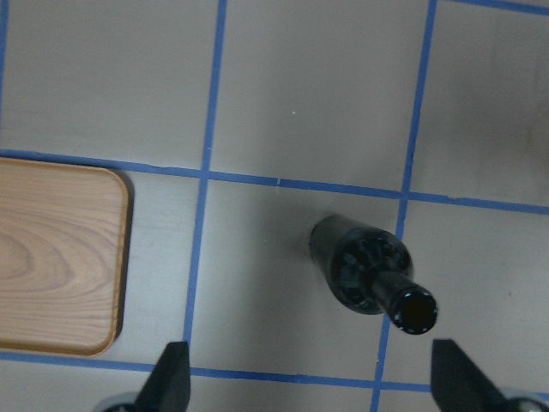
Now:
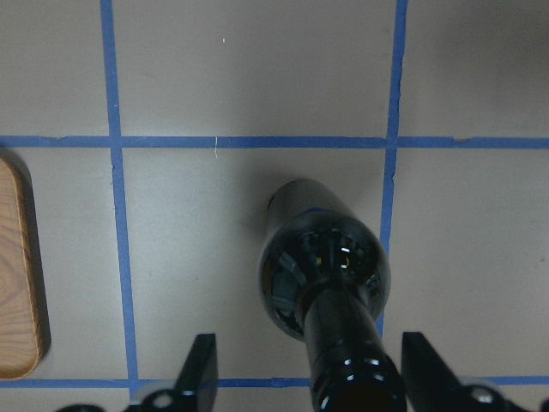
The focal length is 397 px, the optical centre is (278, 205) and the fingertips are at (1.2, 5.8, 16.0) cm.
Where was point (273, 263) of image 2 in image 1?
[339, 260]
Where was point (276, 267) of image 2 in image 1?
[341, 262]
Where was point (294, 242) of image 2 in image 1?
[353, 246]
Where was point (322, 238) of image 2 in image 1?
[371, 243]
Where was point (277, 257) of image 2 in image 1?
[342, 255]
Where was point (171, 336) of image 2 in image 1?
[220, 331]
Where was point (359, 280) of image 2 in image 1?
[401, 268]
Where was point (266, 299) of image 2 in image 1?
[334, 283]
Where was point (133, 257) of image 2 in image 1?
[202, 263]
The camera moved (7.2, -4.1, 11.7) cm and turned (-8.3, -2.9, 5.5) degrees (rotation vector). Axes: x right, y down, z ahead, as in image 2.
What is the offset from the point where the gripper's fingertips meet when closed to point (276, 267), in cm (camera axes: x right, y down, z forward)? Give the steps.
Same point in image 1: (341, 262)
Lens distortion: small
With the camera's turn undone = (341, 262) rotated by (8.3, 2.9, -5.5) degrees = (364, 197)
Disparity in x = 364 - 276 = 88 px
Pixels from centre = 364 - 278 = 86 px
Depth = (focal length * move right - pixels from centre * move ahead) / disparity = (397 * 7.2 - 86 * 11.7) / 88 = (2858.4 - 1006.2) / 88 = 1852.2 / 88 = 21.0 cm
Right of the camera = (x - centre x) * depth / focal length = (276 - 278) * 21.0 / 397 = -0.1 cm
Down from the camera = (y - centre y) * depth / focal length = (267 - 205) * 21.0 / 397 = 3.3 cm
From the fingertips = (right, down, depth) - fingertips = (-0.1, 3.3, 21.0) - (1.2, 5.8, 16.0) = (-1.3, -2.5, 5.0) cm
Between the fingers? no
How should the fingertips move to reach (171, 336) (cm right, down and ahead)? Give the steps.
Same point in image 1: (220, 331)
Lens distortion: small
With the camera's turn undone = (220, 331) rotated by (8.3, 2.9, -5.5) degrees = (251, 273)
Disparity in x = 251 - 171 = 80 px
Pixels from centre = 251 - 278 = -27 px
Depth = (focal length * move right - pixels from centre * move ahead) / disparity = (397 * 7.2 - (-27) * 11.7) / 80 = (2858.4 - (-315.9)) / 80 = 3174.3 / 80 = 39.7 cm
Right of the camera = (x - centre x) * depth / focal length = (171 - 278) * 39.7 / 397 = -10.7 cm
Down from the camera = (y - centre y) * depth / focal length = (336 - 205) * 39.7 / 397 = 13.1 cm
From the fingertips = (right, down, depth) - fingertips = (-10.7, 13.1, 39.7) - (1.2, 5.8, 16.0) = (-11.9, 7.3, 23.7) cm
Between the fingers? no
